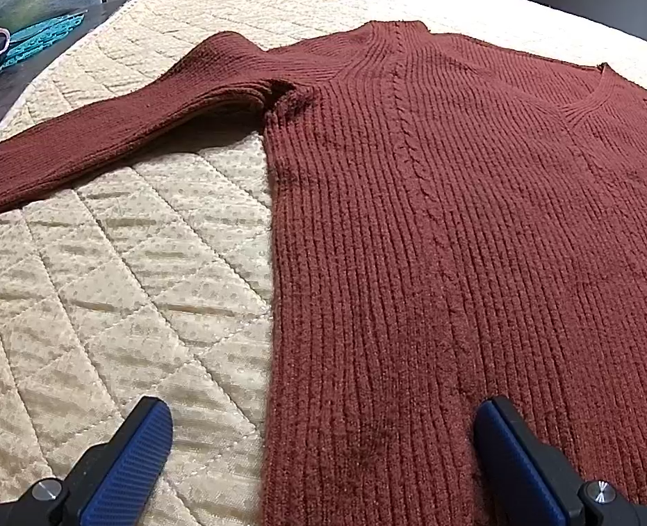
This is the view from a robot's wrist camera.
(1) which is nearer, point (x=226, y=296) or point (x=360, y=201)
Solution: Point (x=226, y=296).
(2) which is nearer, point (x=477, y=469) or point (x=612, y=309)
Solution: Point (x=477, y=469).
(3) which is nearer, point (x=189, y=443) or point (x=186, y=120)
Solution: Point (x=189, y=443).
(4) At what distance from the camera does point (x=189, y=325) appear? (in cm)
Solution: 13.7 cm.
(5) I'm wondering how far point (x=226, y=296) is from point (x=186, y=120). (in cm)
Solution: 11.0 cm.
